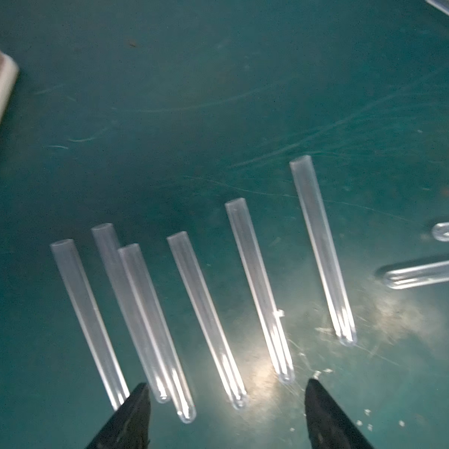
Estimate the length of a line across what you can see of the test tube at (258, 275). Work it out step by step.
True size ≈ 15.5 cm
Endpoints: (235, 199), (291, 383)
Size in the image = √((291 − 235)² + (383 − 199)²) = 192 px
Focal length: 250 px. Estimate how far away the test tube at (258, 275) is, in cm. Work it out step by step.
Distance from the camera = focal length × true size ÷ size in the image = 250 × 15.5 ÷ 192 = 20.2 cm
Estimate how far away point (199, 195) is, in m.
0.21
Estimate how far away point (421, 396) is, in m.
0.22
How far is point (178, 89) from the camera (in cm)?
20.9
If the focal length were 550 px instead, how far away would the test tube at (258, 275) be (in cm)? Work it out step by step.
Distance from the camera = focal length × true size ÷ size in the image = 550 × 15.5 ÷ 192 = 44.4 cm
